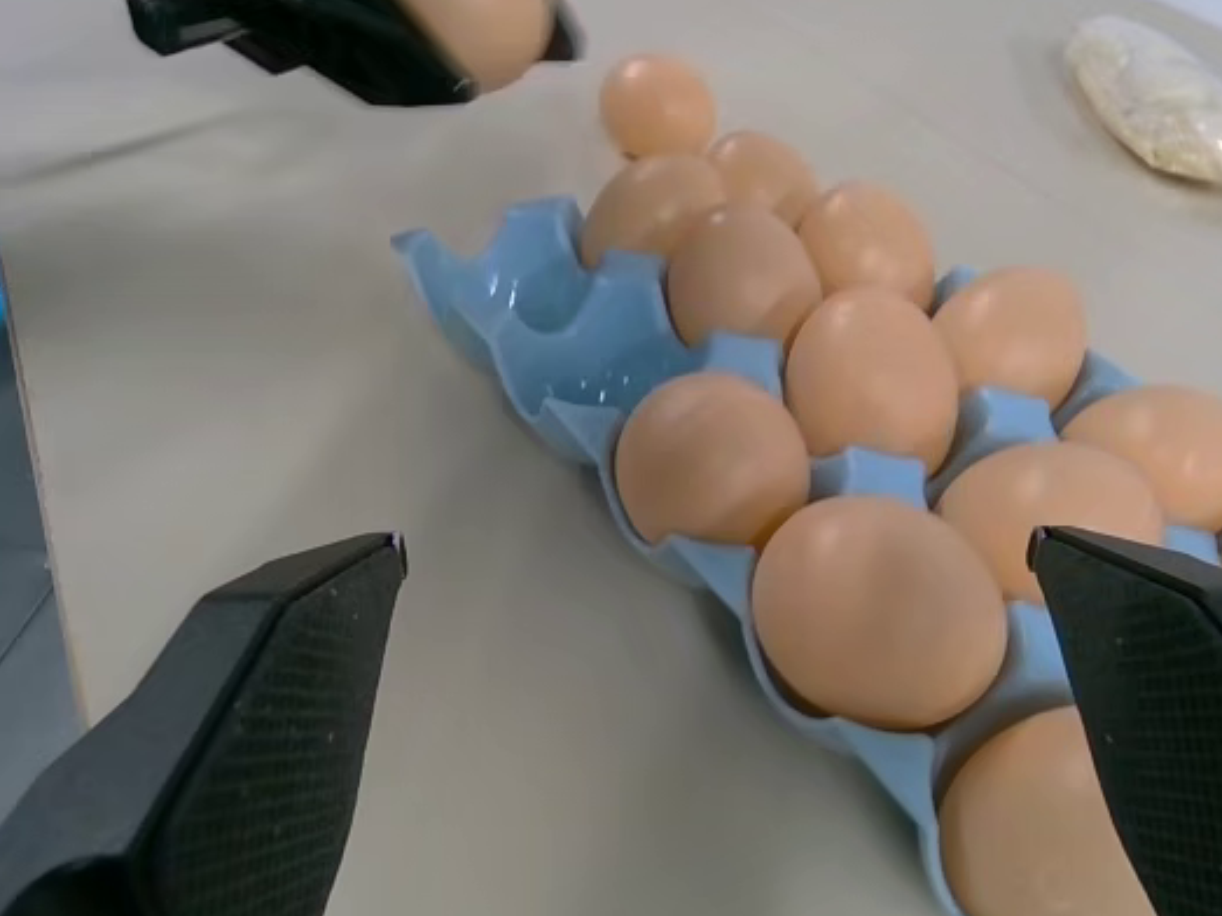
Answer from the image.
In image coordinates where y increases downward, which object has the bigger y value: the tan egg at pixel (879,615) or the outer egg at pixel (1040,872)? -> the outer egg
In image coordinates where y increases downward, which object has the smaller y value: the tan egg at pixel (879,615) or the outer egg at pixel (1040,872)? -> the tan egg
